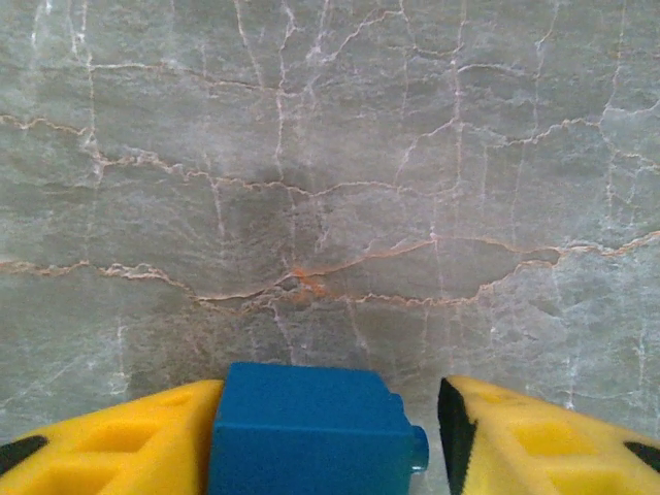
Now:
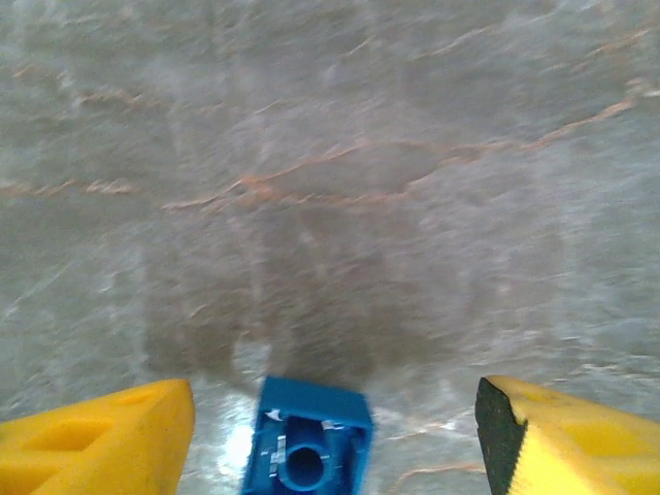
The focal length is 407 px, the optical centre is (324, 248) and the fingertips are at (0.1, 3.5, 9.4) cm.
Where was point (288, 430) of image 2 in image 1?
out of view
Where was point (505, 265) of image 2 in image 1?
[575, 380]
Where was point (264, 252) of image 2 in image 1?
[312, 356]
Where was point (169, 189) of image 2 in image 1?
[206, 278]
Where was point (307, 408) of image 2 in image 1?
out of view
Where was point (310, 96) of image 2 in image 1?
[381, 180]
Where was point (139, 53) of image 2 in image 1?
[182, 112]
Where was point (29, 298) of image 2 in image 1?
[21, 400]
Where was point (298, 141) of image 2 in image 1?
[362, 232]
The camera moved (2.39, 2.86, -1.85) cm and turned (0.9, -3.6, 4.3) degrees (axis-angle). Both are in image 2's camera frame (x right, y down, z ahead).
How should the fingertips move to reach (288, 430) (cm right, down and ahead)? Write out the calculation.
Match in image 1: out of view, so can't triangulate
Estimated depth ≈ 10.8 cm
Right of the camera = (x - centre x) × depth / focal length = (288 - 324) × 10.8 / 407 = -1.0 cm
Down from the camera = (y - centre y) × depth / focal length = (430 - 248) × 10.8 / 407 = 4.8 cm
From the fingertips = (right, down, depth) - fingertips = (-1.0, 4.8, 10.8) - (0.1, 3.5, 9.4) = (-1.1, 1.3, 1.4) cm
Between the fingers? no
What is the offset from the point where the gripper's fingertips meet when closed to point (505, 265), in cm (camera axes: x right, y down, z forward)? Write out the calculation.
Match in image 1: (575, 380)
Lens distortion: small
Corrected for the turn = (575, 380) rotated by (-0.9, 3.6, -4.3) degrees = (623, 372)
Parallax in x = 623 - 505 = 118 px
Pixels from centre = 623 - 324 = 299 px
Depth = (focal length × move right - pixels from centre × move ahead) / parallax = (407 × 2.39 - 299 × (-1.85)) / 118 = (972.73 - (-553.15)) / 118 = 1525.88 / 118 = 12.9 cm
Right of the camera = (x - centre x) × depth / focal length = (505 - 324) × 12.9 / 407 = 5.7 cm
Down from the camera = (y - centre y) × depth / focal length = (265 - 248) × 12.9 / 407 = 0.5 cm
From the fingertips = (right, down, depth) - fingertips = (5.7, 0.5, 12.9) - (0.1, 3.5, 9.4) = (5.6, -3.0, 3.5) cm
Between the fingers? no
